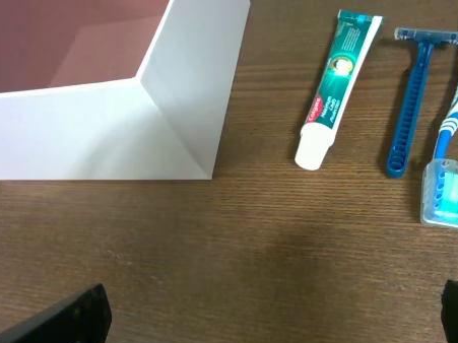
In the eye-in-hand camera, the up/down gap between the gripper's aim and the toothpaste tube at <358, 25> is 3 in up.
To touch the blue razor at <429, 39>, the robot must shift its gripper 4 in right, 3 in up and 7 in forward.
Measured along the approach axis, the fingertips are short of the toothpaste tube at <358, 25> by 8 in.
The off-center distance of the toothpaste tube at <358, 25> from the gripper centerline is 3 in right.
